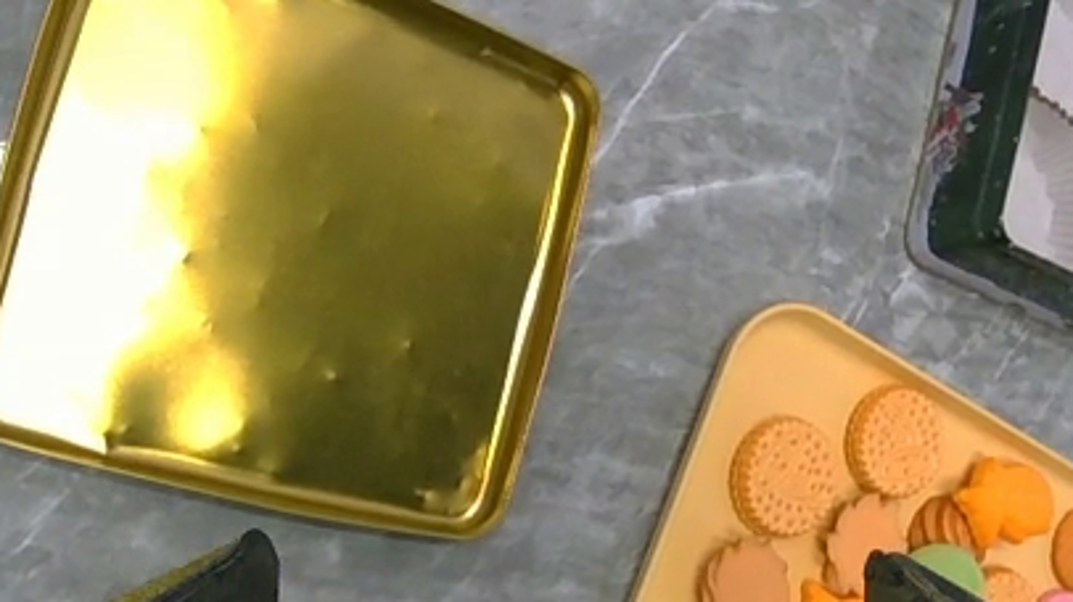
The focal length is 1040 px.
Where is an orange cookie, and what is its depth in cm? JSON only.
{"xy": [894, 423], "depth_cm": 44.1}
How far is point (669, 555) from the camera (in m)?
0.405
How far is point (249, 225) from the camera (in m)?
0.334
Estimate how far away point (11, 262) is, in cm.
30.4
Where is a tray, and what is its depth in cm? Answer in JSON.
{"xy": [284, 220], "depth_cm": 33.9}
